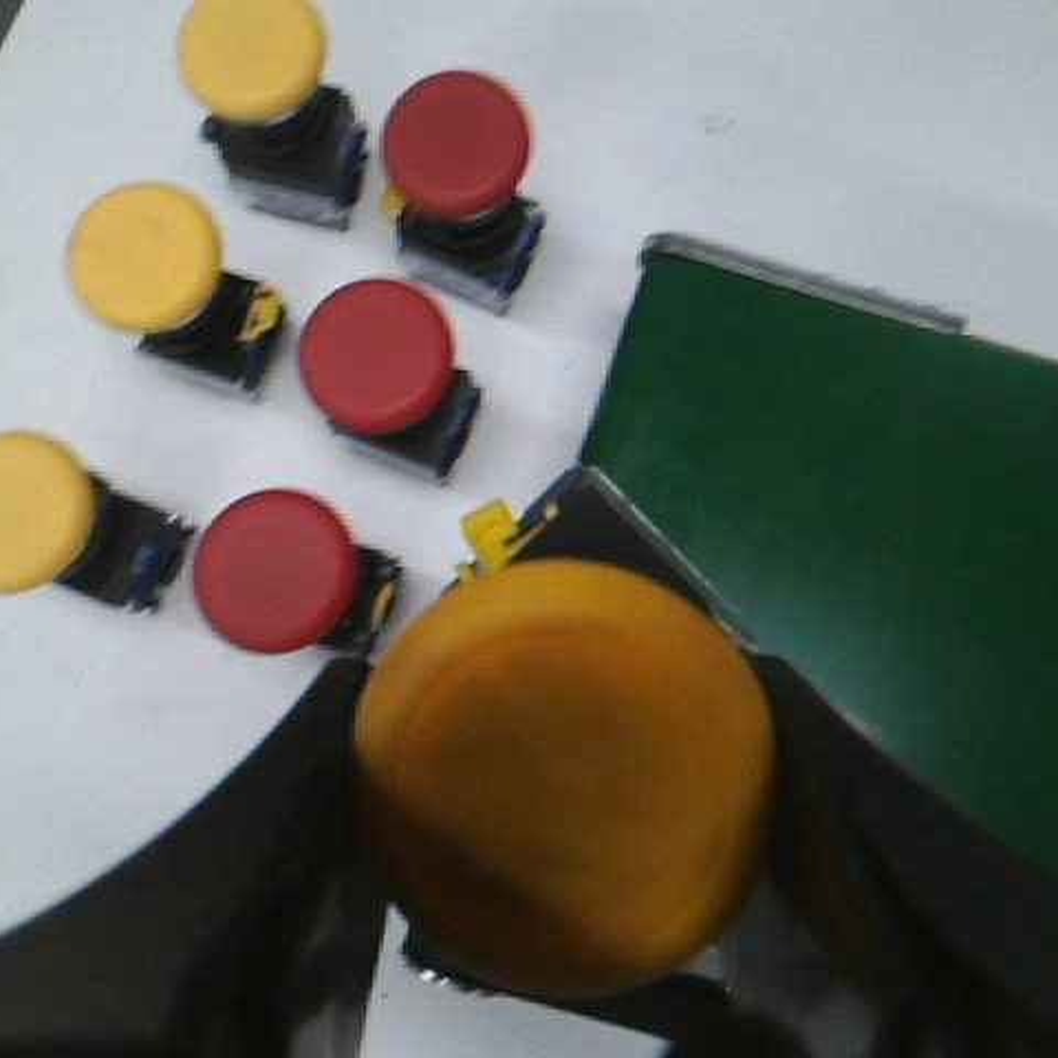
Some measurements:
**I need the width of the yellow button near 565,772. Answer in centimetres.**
3.7cm

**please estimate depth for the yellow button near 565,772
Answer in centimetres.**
9.5cm

